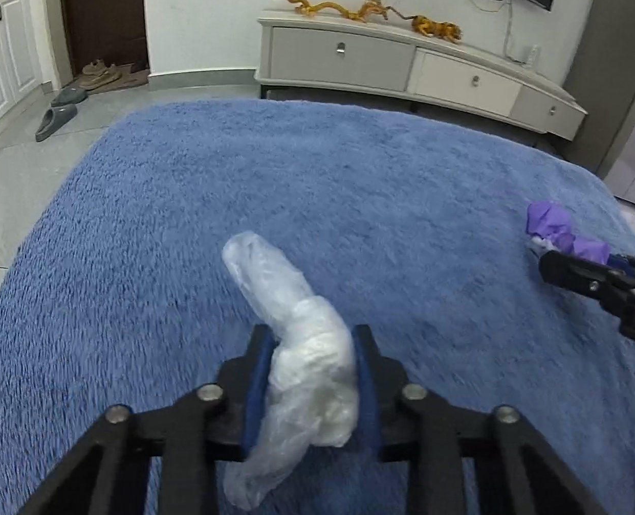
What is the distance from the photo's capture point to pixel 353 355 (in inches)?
4.16

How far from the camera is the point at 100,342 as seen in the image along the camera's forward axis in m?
0.118

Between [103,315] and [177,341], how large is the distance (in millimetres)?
44

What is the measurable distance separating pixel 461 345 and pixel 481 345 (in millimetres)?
12

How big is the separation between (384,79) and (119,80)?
153.7 centimetres

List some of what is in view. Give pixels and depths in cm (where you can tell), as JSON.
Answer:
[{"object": "crumpled clear plastic bag", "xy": [311, 367]}, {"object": "shaggy blue rug", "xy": [369, 193], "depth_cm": 19.8}]

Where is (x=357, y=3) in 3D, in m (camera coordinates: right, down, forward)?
(0.190, -1.167, 1.089)

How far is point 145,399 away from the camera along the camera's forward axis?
0.351ft

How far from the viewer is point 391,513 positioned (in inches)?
3.52

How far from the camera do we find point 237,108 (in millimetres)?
254

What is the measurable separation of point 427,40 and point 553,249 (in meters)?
1.293

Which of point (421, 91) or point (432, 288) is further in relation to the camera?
point (421, 91)

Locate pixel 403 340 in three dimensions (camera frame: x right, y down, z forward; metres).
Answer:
(0.040, 0.038, 0.138)

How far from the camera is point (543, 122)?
129.8 centimetres

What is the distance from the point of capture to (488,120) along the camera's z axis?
1.477 metres

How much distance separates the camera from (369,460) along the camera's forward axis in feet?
0.340

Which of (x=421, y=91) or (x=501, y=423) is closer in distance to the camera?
(x=501, y=423)

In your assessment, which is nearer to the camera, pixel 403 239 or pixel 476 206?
pixel 403 239
